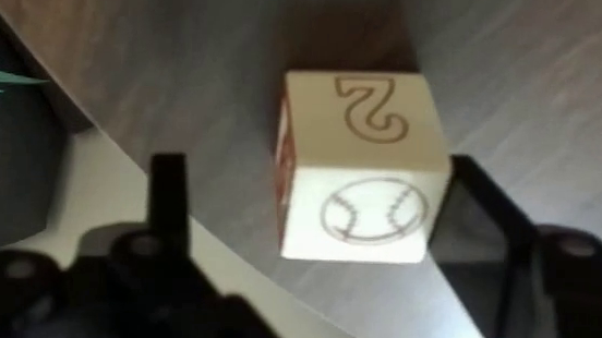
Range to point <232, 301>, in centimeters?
10.4

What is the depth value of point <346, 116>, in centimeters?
16.8

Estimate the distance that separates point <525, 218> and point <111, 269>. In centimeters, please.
7.0

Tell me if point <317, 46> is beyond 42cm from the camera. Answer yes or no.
no

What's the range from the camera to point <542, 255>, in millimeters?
131

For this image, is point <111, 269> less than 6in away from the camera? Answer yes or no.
yes

